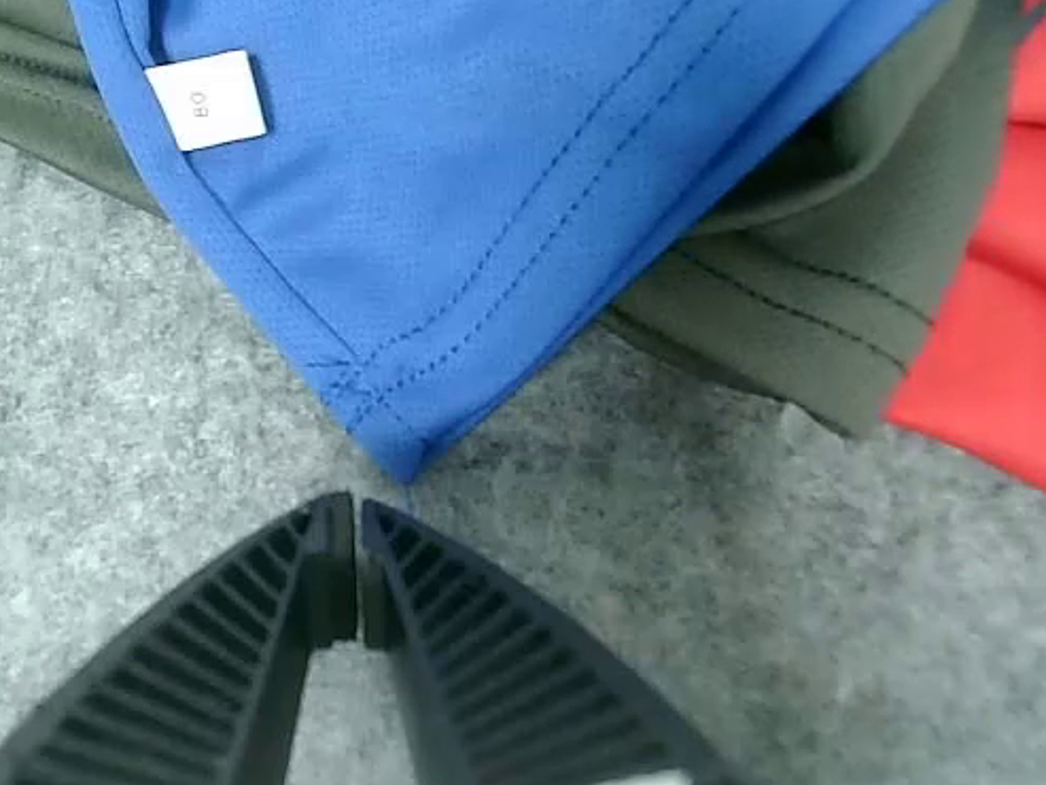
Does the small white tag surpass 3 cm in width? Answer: no
